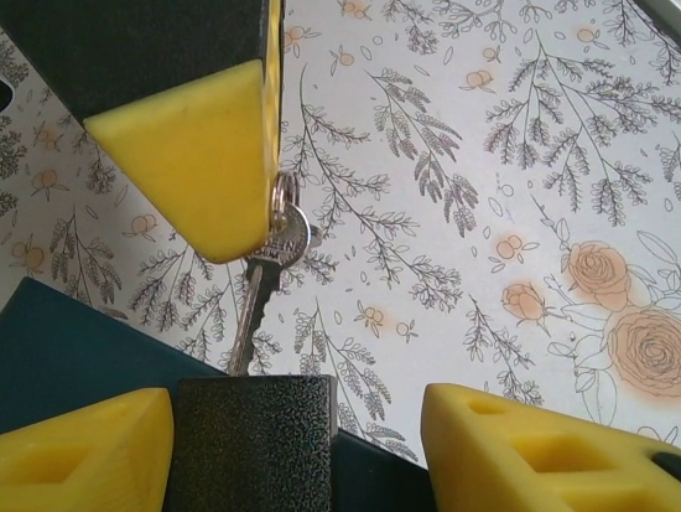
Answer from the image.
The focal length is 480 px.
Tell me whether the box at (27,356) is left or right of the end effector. Left.
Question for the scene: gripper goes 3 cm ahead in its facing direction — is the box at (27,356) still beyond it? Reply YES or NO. NO.
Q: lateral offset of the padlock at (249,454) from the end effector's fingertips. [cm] Left by 0.9 cm.
